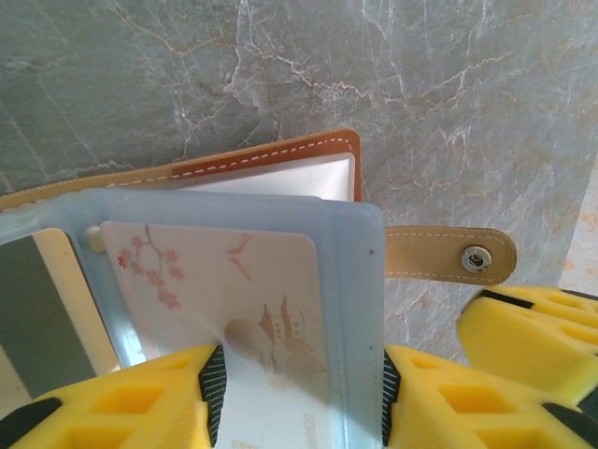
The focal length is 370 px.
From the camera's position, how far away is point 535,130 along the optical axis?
0.280 metres

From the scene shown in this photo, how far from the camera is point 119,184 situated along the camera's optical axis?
93 mm

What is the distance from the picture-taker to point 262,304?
7.6cm

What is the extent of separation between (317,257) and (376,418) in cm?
4.1

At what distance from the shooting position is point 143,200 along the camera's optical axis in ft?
0.253

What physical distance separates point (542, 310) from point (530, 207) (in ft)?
0.788

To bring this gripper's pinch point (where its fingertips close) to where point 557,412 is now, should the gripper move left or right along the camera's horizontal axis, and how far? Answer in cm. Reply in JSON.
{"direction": "right", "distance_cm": 4.2}

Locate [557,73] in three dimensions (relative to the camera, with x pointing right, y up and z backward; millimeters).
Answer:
(202, 116, -279)

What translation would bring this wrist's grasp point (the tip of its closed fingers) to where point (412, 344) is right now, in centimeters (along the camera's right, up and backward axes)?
(7.3, -4.1, -13.8)

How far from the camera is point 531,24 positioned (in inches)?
8.98

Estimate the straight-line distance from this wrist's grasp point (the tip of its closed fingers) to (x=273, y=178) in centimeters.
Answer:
5.0

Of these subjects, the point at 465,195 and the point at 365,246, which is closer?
the point at 365,246

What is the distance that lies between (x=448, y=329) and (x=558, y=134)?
202 millimetres

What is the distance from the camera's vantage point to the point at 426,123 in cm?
17.9

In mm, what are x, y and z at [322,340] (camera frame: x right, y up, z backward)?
(6, -24, -75)

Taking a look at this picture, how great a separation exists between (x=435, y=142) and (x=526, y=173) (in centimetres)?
15.2

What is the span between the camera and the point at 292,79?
0.121 m

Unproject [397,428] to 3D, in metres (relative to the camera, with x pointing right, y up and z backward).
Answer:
(0.022, -0.043, -0.078)

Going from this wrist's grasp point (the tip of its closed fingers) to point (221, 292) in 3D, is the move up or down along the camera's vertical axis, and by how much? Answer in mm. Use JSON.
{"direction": "up", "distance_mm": 21}

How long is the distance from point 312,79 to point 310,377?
9.6 centimetres

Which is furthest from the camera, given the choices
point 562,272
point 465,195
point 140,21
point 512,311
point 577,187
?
point 562,272

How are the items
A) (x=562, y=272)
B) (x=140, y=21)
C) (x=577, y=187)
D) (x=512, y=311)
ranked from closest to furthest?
(x=140, y=21) → (x=512, y=311) → (x=577, y=187) → (x=562, y=272)

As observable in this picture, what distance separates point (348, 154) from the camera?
14.4 centimetres

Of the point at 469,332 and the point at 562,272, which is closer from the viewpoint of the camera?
the point at 469,332

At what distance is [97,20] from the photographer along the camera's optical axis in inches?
3.24

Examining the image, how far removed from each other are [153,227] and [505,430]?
73 mm
